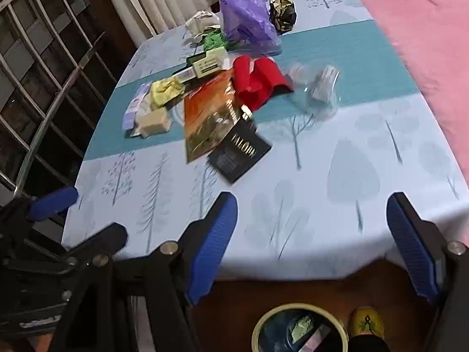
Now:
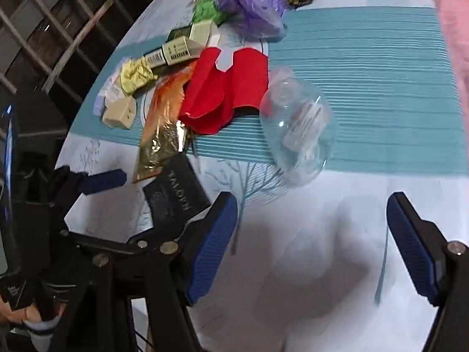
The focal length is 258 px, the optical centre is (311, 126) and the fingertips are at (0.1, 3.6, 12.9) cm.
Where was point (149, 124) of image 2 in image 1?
[194, 119]
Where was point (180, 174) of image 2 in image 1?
[243, 134]
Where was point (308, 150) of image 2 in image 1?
[329, 96]
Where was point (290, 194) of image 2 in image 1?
[324, 125]
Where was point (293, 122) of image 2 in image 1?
[318, 82]
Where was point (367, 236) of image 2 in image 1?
[378, 131]
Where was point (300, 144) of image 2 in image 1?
[325, 93]
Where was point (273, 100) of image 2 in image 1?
[295, 81]
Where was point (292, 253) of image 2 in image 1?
[339, 154]
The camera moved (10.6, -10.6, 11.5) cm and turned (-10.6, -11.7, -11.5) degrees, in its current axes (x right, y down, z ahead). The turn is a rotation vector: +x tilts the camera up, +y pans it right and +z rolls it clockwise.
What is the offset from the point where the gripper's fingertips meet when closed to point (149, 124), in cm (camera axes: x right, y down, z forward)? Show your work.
In image 1: (194, 119)
Lens distortion: too large to triangulate
Estimated depth ≈ 26.8 cm
Right of the camera ≈ -19.6 cm
Down from the camera ≈ -0.2 cm
Offset = (right, down, depth) − fingertips = (-19.6, -0.2, 26.8) − (0.1, 3.6, 12.9) = (-19.7, -3.8, 13.9) cm
Would the fingertips close on that exact spot? no
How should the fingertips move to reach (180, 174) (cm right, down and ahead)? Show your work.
In image 1: (243, 134)
Lens distortion: too large to triangulate
Estimated depth ≈ 21.7 cm
Right of the camera ≈ -12.3 cm
Down from the camera ≈ 4.5 cm
Offset = (right, down, depth) − fingertips = (-12.3, 4.5, 21.7) − (0.1, 3.6, 12.9) = (-12.4, 0.9, 8.8) cm
Would the fingertips close on that exact spot? no
